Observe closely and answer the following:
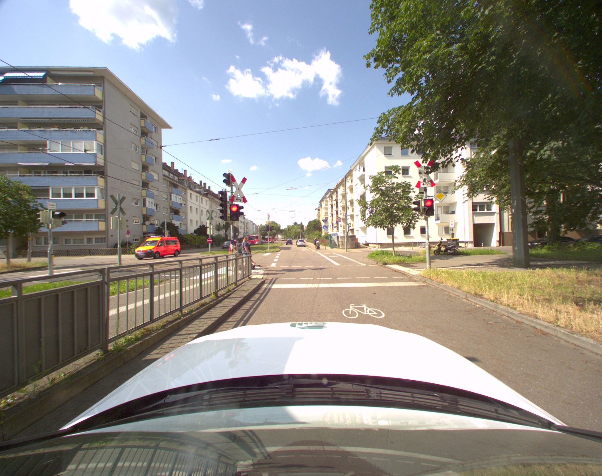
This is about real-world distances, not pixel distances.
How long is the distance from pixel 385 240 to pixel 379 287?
25932 millimetres

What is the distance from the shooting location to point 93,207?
89.2 feet

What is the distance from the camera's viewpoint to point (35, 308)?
5.24 m

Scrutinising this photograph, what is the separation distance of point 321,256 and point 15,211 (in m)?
21.7

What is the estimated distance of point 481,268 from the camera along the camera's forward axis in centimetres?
912

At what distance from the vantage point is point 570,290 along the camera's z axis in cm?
493

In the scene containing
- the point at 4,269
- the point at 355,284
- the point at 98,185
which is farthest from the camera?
the point at 98,185

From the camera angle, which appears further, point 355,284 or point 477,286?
point 355,284

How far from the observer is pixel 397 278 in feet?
26.1

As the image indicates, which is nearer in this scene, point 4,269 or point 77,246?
point 4,269

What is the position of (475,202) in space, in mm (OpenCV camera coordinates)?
(21739, -4269, 28784)

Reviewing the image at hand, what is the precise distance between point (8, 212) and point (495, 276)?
2703cm

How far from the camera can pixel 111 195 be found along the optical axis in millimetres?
13804

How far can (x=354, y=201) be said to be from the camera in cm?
4235

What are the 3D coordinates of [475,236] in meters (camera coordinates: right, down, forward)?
(24.50, 0.02, 32.45)

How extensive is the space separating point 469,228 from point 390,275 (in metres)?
26.6

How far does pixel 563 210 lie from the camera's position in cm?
991

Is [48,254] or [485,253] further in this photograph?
[48,254]

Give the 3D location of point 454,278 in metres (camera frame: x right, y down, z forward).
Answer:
(4.42, 1.22, 6.66)

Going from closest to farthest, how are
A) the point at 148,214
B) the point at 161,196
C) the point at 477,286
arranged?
the point at 477,286 → the point at 148,214 → the point at 161,196

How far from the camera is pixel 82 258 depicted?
26.4m

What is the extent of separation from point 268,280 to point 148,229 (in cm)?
3589

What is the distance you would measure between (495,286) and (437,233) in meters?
29.2
